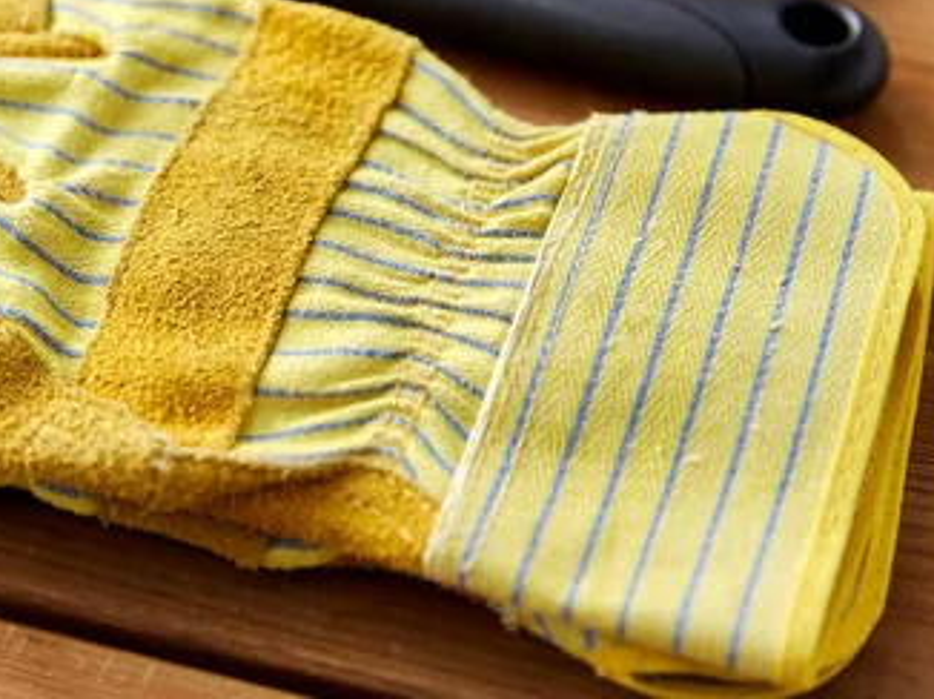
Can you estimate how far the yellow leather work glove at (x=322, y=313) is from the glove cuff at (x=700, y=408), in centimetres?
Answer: 8.3 cm
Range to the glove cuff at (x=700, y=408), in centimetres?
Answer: 63.4 cm
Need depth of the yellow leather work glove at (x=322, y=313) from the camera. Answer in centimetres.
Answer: 65.9 cm
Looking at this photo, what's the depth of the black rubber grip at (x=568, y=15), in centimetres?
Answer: 71.8 cm
